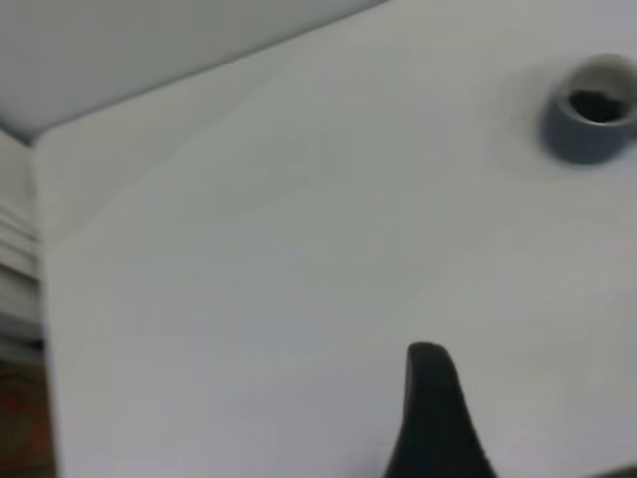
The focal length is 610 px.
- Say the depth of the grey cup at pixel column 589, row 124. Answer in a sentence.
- The grey cup at pixel column 589, row 124 is at a depth of 572 millimeters.
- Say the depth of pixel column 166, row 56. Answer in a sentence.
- Pixel column 166, row 56 is at a depth of 748 millimeters.
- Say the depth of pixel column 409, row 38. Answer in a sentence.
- Pixel column 409, row 38 is at a depth of 733 millimeters.
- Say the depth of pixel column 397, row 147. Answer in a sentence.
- Pixel column 397, row 147 is at a depth of 694 millimeters.
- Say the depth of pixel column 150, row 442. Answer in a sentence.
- Pixel column 150, row 442 is at a depth of 648 millimeters.
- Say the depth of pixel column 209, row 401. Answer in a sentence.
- Pixel column 209, row 401 is at a depth of 649 millimeters.
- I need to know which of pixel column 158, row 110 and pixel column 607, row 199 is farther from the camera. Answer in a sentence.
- Seen from the camera, of pixel column 158, row 110 and pixel column 607, row 199 the further one is pixel column 158, row 110.
